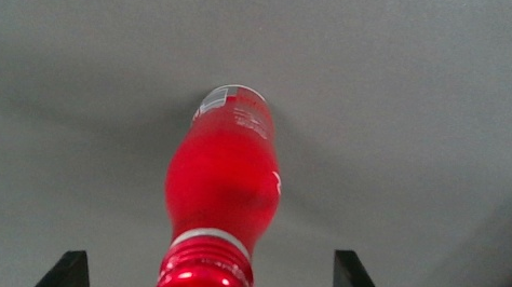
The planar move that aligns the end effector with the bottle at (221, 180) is 0.5 cm right and 2.6 cm up.
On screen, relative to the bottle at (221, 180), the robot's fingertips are lower.
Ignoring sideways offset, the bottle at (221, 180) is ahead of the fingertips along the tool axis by 1.4 cm.
